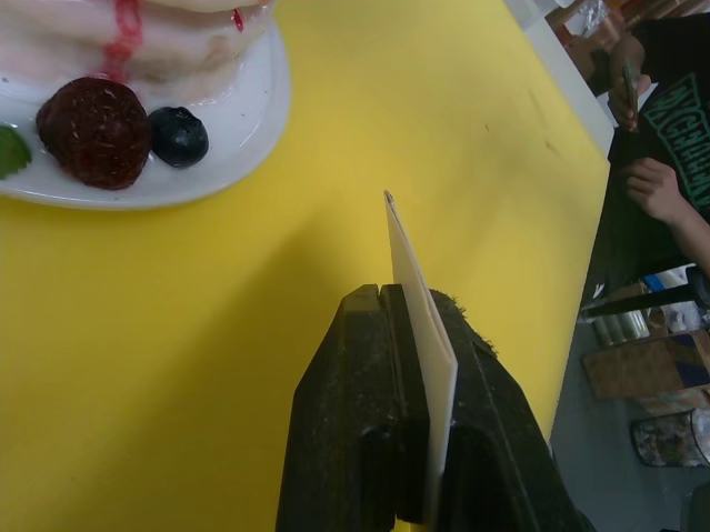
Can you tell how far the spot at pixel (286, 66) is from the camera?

~0.129 m

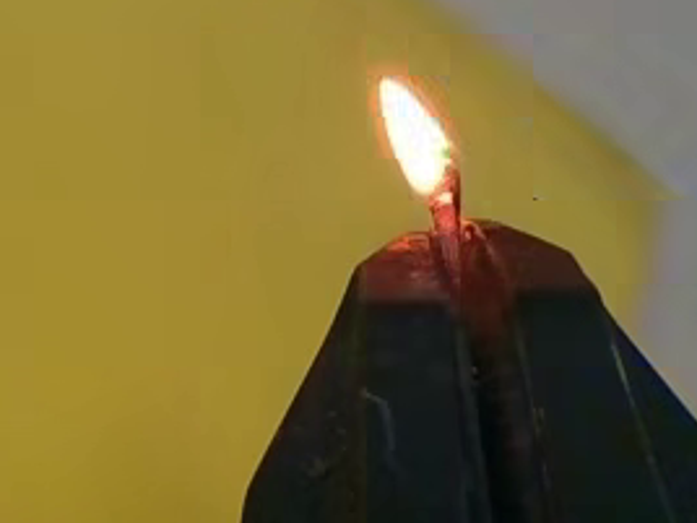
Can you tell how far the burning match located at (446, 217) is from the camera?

~0.098 m

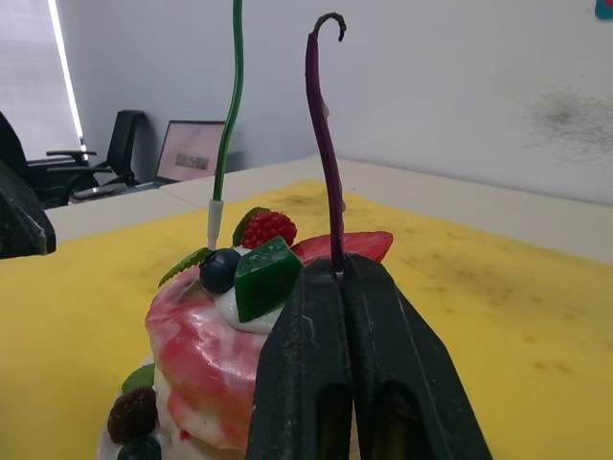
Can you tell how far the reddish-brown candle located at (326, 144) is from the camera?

~0.095 m

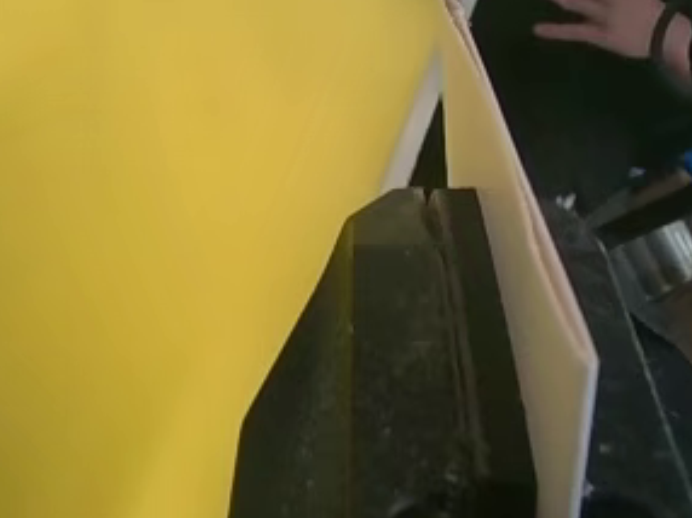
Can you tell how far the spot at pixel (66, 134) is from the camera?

~0.227 m

